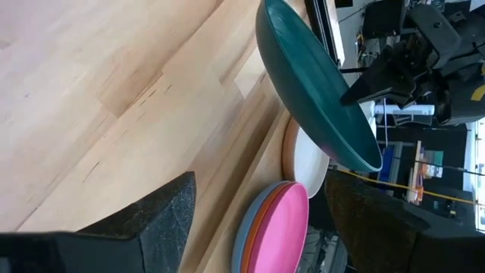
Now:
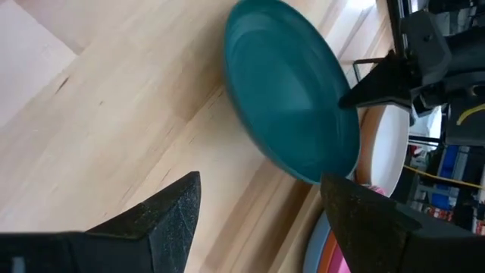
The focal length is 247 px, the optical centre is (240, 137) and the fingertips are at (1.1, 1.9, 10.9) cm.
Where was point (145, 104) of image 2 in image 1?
[74, 98]
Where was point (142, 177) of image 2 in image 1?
[70, 167]
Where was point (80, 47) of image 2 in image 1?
[6, 43]
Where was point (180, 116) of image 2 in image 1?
[111, 111]
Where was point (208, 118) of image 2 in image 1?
[140, 115]
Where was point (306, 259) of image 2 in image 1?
[233, 248]
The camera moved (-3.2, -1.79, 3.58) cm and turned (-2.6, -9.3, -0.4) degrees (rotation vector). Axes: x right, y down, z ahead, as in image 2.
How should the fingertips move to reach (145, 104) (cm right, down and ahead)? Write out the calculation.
Same point in image 1: (74, 98)
Lens distortion: small
Without the rotation = (74, 98) rotated by (2.6, 9.3, 0.4) degrees = (126, 89)
Shift in x = 126 - 145 = -19 px
Pixels from centre = 126 - 240 = -114 px
Depth = (focal length * move right - pixels from centre * move ahead) / shift = (247 * (-3.2) - (-114) * 3.58) / (-19) = (-790.4 - (-408.12)) / (-19) = -382.28 / (-19) = 20.1 cm
Right of the camera = (x - centre x) * depth / focal length = (145 - 240) * 20.1 / 247 = -7.7 cm
Down from the camera = (y - centre y) * depth / focal length = (104 - 137) * 20.1 / 247 = -2.7 cm
From the fingertips = (right, down, depth) - fingertips = (-7.7, -2.7, 20.1) - (1.1, 1.9, 10.9) = (-8.8, -4.6, 9.2) cm
Between the fingers? no
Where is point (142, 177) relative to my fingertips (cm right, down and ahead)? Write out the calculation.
Same point in image 1: (70, 167)
Lens distortion: small
Without the rotation = (70, 167) rotated by (2.6, 9.3, 0.4) degrees = (124, 153)
Shift in y = 153 - 177 = -24 px
Pixels from centre = 153 - 137 = 16 px
Depth = (focal length * move down - pixels from centre * move ahead) / shift = (247 * (-1.79) - 16 * 3.58) / (-24) = (-442.13 - 57.28) / (-24) = -499.41 / (-24) = 20.8 cm
Right of the camera: about -8.4 cm
Down from the camera: about 3.4 cm
From the fingertips = (right, down, depth) - fingertips = (-8.4, 3.4, 20.8) - (1.1, 1.9, 10.9) = (-9.5, 1.5, 9.9) cm
Between the fingers? no
